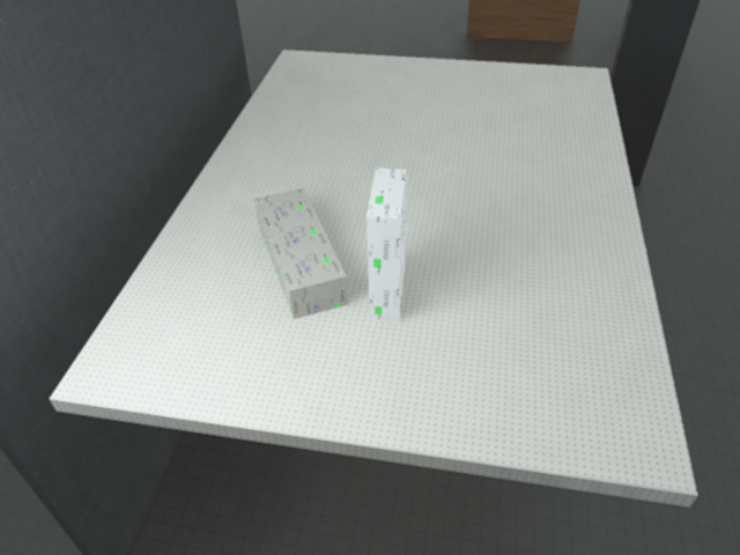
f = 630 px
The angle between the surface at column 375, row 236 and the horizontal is 90 degrees.
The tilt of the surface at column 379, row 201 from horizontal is 0 degrees.
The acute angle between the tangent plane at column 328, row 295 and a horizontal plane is 90 degrees.
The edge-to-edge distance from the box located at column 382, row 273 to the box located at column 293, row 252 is 34 mm.
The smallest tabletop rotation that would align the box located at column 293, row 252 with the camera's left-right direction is 70 degrees.
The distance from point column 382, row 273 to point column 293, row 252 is 158 mm.
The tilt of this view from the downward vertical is 47 degrees.
